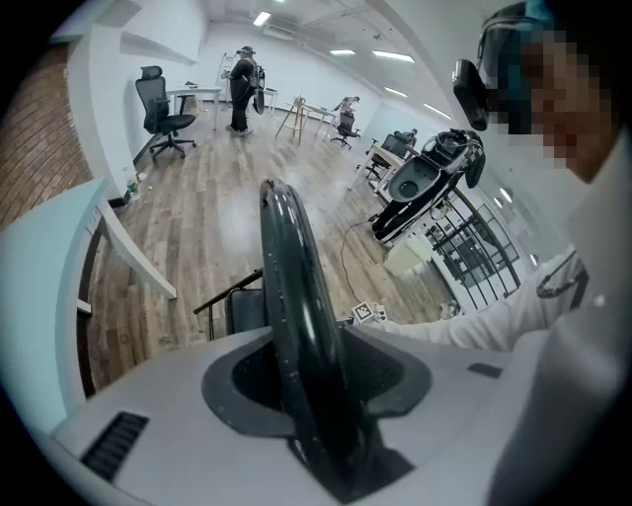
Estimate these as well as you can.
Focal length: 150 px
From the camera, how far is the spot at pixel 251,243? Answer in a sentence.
From where the picture was taken, the spot at pixel 251,243 is about 1.09 m away.
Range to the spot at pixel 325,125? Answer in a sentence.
In this image, the depth of the spot at pixel 325,125 is roughly 4.49 m.
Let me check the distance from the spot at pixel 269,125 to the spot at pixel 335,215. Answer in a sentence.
Taking depth into account, the spot at pixel 269,125 and the spot at pixel 335,215 are 3.39 m apart.
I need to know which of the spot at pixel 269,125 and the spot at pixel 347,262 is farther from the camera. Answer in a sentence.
Between the spot at pixel 347,262 and the spot at pixel 269,125, the one that lies farther from the camera is the spot at pixel 269,125.
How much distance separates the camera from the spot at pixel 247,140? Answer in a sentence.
Seen from the camera, the spot at pixel 247,140 lies at a depth of 2.07 m.
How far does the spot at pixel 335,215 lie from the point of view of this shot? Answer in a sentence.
From the lens, the spot at pixel 335,215 is about 1.69 m away.
